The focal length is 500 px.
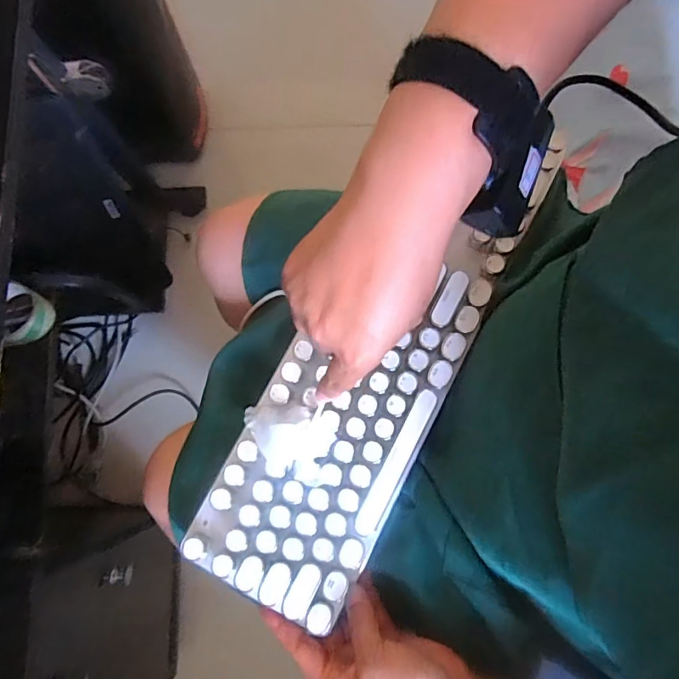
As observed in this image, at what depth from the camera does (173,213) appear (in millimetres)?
1030

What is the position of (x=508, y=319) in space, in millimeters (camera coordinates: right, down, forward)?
(123, -15, 365)

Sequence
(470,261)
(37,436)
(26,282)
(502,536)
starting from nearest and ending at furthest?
(502,536)
(470,261)
(26,282)
(37,436)

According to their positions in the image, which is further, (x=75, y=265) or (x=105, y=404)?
(x=105, y=404)

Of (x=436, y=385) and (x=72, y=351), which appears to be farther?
(x=72, y=351)

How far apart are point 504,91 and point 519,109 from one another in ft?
0.039

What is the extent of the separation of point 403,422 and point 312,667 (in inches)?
6.86

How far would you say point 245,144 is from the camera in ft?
3.607

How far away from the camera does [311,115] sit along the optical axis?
2439 mm

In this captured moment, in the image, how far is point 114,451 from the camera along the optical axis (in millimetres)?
939

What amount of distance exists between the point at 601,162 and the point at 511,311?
48.5 centimetres

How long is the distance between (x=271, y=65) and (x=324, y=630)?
93.43 inches

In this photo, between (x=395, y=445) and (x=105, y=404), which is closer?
(x=395, y=445)

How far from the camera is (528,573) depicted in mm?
290

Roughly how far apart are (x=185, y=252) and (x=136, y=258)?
0.499 feet

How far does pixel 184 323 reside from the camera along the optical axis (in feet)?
3.333

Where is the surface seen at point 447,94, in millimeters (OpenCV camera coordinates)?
(48, -110, 224)

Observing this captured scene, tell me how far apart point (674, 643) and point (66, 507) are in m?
0.953

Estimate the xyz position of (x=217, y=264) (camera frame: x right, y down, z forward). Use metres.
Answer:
(-0.110, -0.068, 0.450)

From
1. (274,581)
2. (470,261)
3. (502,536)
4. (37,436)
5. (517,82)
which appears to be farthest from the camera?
(37,436)

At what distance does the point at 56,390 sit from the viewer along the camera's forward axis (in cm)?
93.7

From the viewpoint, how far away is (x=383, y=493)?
0.361m

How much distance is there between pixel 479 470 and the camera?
323mm
